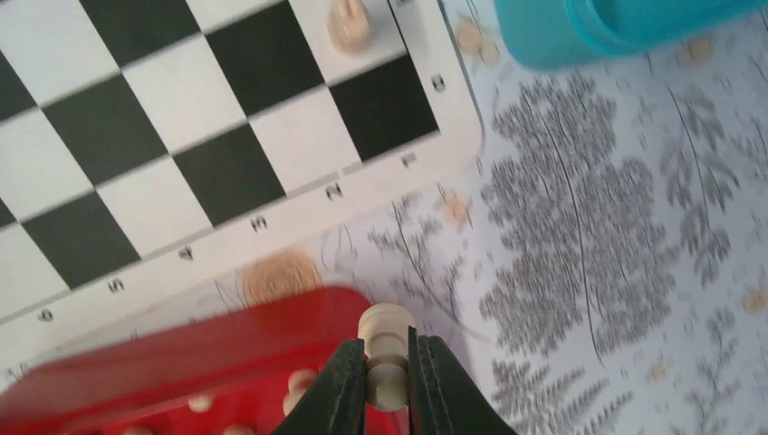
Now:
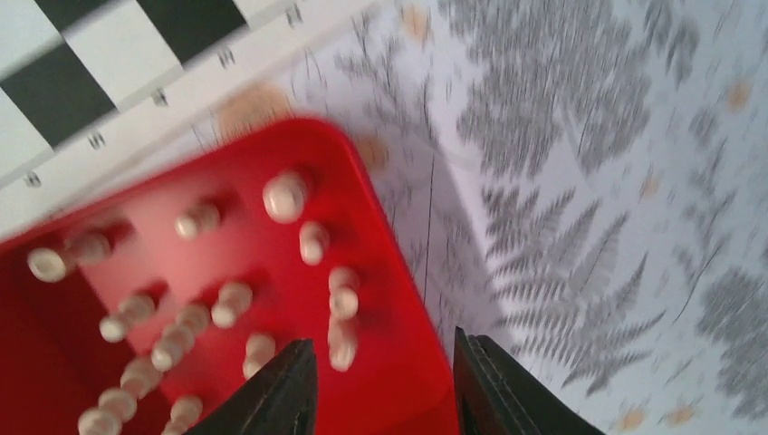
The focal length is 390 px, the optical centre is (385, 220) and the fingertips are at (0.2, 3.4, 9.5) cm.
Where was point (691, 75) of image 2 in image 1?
[719, 277]
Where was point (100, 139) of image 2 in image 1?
[119, 284]
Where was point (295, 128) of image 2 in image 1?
[323, 296]
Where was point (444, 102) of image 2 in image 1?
[471, 281]
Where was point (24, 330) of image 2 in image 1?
out of view
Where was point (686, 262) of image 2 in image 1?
out of view
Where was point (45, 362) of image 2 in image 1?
out of view
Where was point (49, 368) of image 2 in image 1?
out of view
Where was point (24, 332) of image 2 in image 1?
out of view
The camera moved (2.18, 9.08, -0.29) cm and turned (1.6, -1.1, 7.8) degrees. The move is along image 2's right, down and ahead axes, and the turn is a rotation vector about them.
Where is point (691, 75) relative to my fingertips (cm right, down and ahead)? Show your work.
Match in image 1: (719, 277)
Lens distortion: small
With the camera's turn undone = (719, 277) rotated by (-1.6, 1.1, -7.8) degrees = (739, 242)
Shift in y = 242 - 75 = 167 px
Pixels from centre = 242 - 220 = 22 px
Depth = (focal length * move down - pixels from centre * move ahead) / shift = (390 * 9.08 - 22 * (-0.29)) / 167 = (3541.2 - (-6.38)) / 167 = 3547.58 / 167 = 21.2 cm
Right of the camera: about 16.8 cm
Down from the camera: about -8.0 cm
Offset = (right, down, depth) - fingertips = (16.8, -8.0, 21.2) - (0.2, 3.4, 9.5) = (16.6, -11.4, 11.7) cm
Between the fingers? no
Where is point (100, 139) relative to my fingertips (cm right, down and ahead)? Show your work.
Match in image 1: (119, 284)
Lens distortion: small
With the camera's turn undone = (119, 284) rotated by (-1.6, 1.1, -7.8) degrees = (140, 329)
Shift in y = 329 - 139 = 190 px
Pixels from centre = 329 - 220 = 109 px
Depth = (focal length * move down - pixels from centre * move ahead) / shift = (390 * 9.08 - 109 * (-0.29)) / 190 = (3541.2 - (-31.61)) / 190 = 3572.81 / 190 = 18.8 cm
Right of the camera: about -14.0 cm
Down from the camera: about -4.0 cm
Offset = (right, down, depth) - fingertips = (-14.0, -4.0, 18.8) - (0.2, 3.4, 9.5) = (-14.2, -7.4, 9.3) cm
Between the fingers? no
